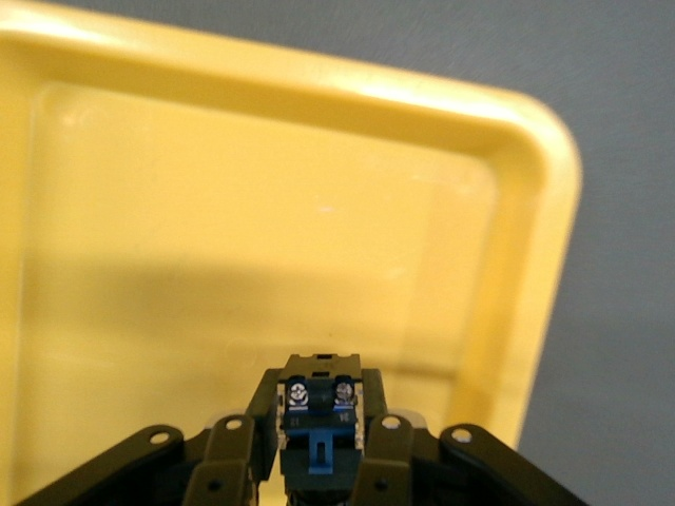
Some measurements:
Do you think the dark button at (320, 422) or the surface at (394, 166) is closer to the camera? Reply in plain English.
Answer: Of the two, the dark button at (320, 422) and the surface at (394, 166), the one nearest the camera is the dark button at (320, 422).
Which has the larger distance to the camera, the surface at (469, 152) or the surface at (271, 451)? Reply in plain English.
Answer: Looking at the surface at (469, 152) and the surface at (271, 451), the one further back is the surface at (469, 152).
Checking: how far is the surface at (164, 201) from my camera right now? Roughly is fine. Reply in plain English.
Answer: The z-distance from the camera to the surface at (164, 201) is 19 cm.
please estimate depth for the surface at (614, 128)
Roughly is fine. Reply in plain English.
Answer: Measured from the camera, the surface at (614, 128) is 19 cm away.
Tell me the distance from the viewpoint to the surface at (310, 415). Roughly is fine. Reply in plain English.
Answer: The camera is separated from the surface at (310, 415) by 13 cm.
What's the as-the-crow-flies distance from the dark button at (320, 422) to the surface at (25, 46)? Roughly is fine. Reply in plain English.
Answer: The distance of the dark button at (320, 422) from the surface at (25, 46) is about 18 cm.
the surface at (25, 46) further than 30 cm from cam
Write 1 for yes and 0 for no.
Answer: 0
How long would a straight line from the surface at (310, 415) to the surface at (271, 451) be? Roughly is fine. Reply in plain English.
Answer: The distance separating the surface at (310, 415) and the surface at (271, 451) is roughly 2 cm.
